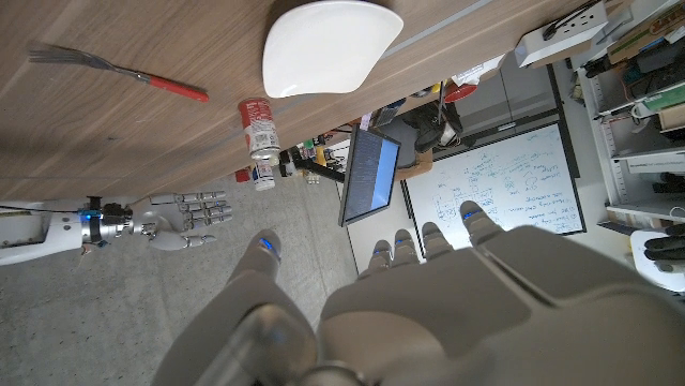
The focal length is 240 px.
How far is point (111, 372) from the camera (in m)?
0.769
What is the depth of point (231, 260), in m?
1.275
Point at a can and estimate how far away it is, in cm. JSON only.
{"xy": [255, 110], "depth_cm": 48.7}
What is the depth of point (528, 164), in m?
1.881
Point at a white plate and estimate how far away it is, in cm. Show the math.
Pixel: (329, 39)
Opposite edges: (264, 51), (390, 42)
Span in the image = √((390 − 264)² + (51 − 42)²) = 126 px
Physical span ≈ 20.7 cm
Depth = focal length × physical span ÷ span in the image = 240 × 20.7 ÷ 126 = 39.4 cm
